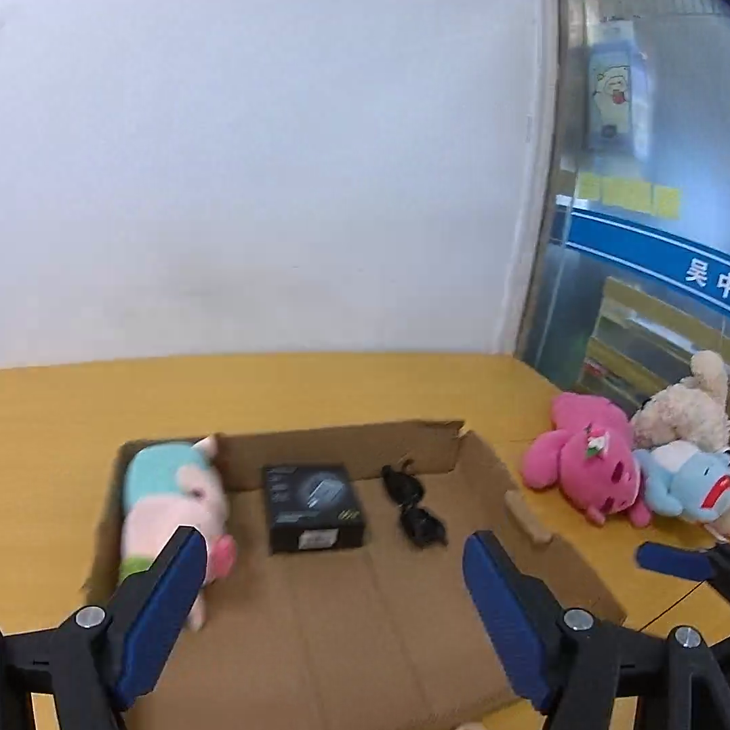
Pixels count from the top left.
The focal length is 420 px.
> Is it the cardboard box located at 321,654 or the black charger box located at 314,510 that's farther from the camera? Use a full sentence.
Out of the cardboard box located at 321,654 and the black charger box located at 314,510, the one further from the camera is the black charger box.
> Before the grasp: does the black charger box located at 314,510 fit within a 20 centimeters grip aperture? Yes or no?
yes
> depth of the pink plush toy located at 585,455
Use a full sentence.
Judging by eye, the pink plush toy located at 585,455 is 50.0 centimeters from the camera.
